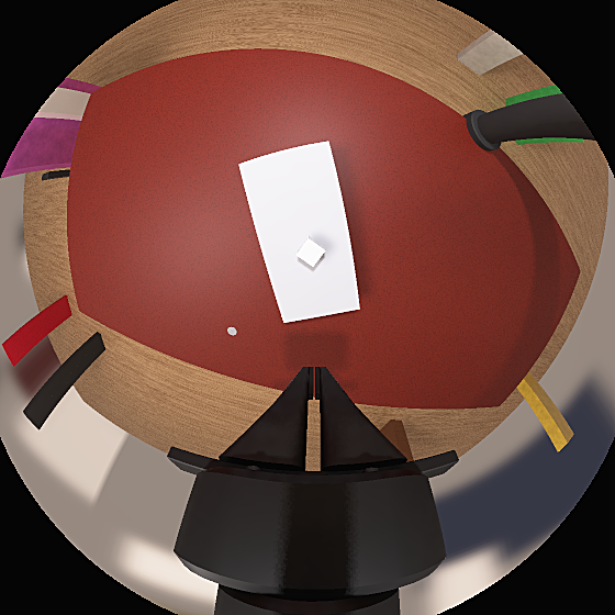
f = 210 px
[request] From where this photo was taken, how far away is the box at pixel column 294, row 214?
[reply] approximately 26.4 centimeters
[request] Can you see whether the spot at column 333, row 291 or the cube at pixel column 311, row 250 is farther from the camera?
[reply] the spot at column 333, row 291
